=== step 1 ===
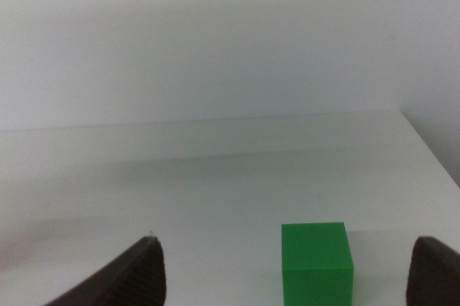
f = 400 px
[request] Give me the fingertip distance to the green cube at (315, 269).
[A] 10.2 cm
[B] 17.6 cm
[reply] [B]
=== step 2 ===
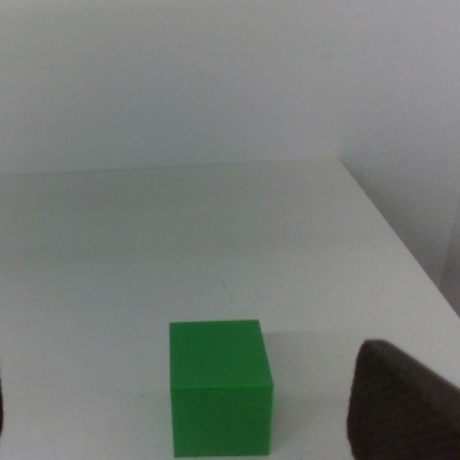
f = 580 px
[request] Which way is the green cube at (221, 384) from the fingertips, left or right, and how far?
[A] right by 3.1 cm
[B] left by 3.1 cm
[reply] [A]
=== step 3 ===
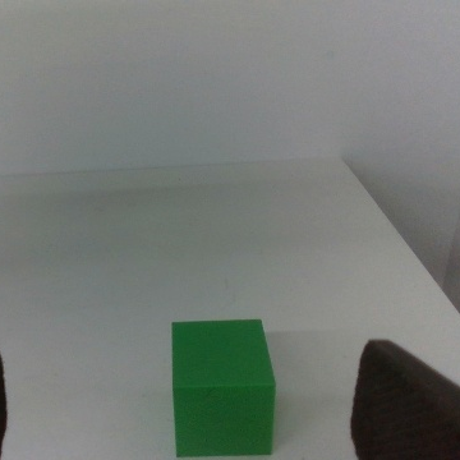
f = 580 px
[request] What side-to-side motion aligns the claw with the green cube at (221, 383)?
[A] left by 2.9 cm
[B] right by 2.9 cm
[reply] [B]
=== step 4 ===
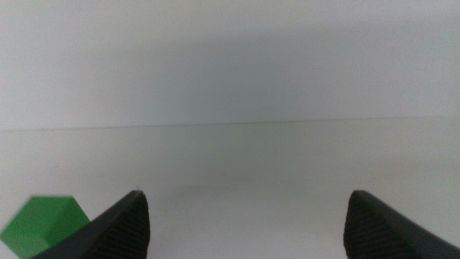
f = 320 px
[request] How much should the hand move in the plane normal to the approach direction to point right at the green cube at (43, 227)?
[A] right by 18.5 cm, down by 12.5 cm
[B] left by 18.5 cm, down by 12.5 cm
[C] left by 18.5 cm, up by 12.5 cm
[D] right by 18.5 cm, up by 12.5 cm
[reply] [B]
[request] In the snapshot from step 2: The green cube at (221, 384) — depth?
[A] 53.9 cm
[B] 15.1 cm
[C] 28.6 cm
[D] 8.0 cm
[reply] [C]
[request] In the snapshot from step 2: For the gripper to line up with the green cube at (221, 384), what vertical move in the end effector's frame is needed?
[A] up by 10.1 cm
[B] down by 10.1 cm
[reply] [B]
